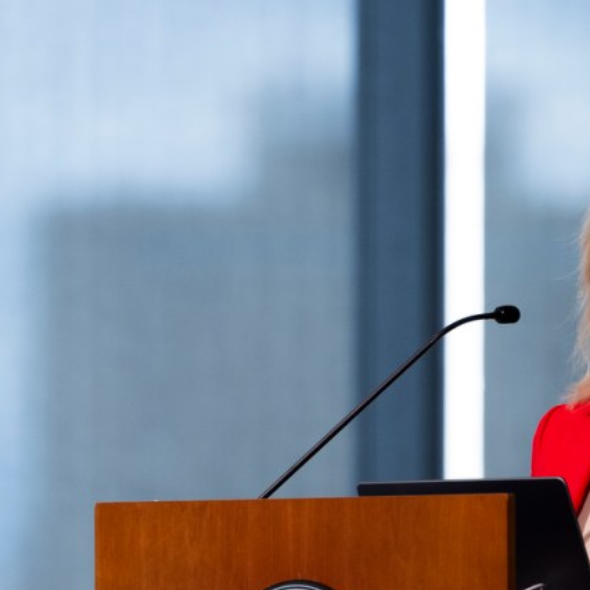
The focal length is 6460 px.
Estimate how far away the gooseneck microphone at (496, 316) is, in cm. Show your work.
Edge pixels: (259, 497), (520, 311)
Real size across the view ≈ 39.3 cm
Apparent size = sqrt((520 - 259)^2 + (497 - 311)^2) = 320 px
Distance from the camera = focal length * real size / apparent size = 6460 * 39.3 / 320 = 793.4 cm
